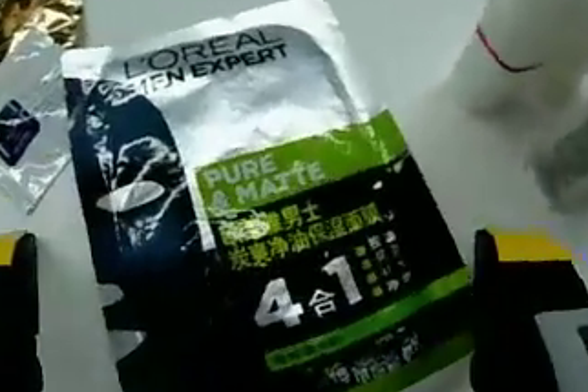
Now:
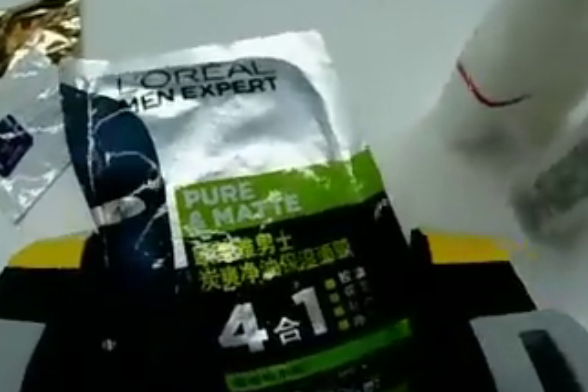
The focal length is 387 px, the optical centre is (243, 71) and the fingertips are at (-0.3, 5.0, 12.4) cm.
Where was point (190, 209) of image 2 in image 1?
[212, 190]
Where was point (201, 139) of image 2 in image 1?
[216, 116]
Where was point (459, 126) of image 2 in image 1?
[476, 92]
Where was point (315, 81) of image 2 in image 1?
[324, 45]
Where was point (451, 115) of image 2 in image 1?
[469, 81]
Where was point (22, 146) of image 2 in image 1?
[29, 132]
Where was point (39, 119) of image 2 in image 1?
[45, 103]
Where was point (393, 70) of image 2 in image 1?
[404, 34]
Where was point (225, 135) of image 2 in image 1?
[240, 109]
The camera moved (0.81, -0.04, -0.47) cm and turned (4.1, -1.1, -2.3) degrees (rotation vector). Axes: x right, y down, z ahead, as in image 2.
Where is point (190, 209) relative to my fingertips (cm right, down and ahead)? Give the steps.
Match in image 1: (212, 190)
Lens distortion: too large to triangulate
Depth ≈ 12.6 cm
Right of the camera ≈ -1.8 cm
Down from the camera ≈ 4.8 cm
Offset = (right, down, depth) − fingertips = (-1.8, 4.8, 12.6) − (-0.3, 5.0, 12.4) = (-1.5, -0.2, 0.2) cm
Would closing now pinch that exact spot? yes
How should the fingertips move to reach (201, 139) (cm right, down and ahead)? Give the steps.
Match in image 1: (216, 116)
Lens distortion: small
With the camera's turn undone = (216, 116) rotated by (-4.1, 1.1, 2.3) degrees = (221, 143)
Disparity in x = 221 − 201 = 20 px
Pixels from centre = 221 − 243 = -22 px
Depth = (focal length × move right − pixels from centre × move ahead) ÷ disparity = (387 × 0.81 − (-22) × (-0.47)) ÷ 20 = (313.47 − 10.34) ÷ 20 = 303.13 ÷ 20 = 15.2 cm
Right of the camera = (x − centre x) × depth ÷ focal length = (201 − 243) × 15.2 ÷ 387 = -1.6 cm
Down from the camera = (y − centre y) × depth ÷ focal length = (139 − 71) × 15.2 ÷ 387 = 2.7 cm
Offset = (right, down, depth) − fingertips = (-1.6, 2.7, 15.2) − (-0.3, 5.0, 12.4) = (-1.3, -2.3, 2.8) cm
Would closing now pinch that exact spot? no
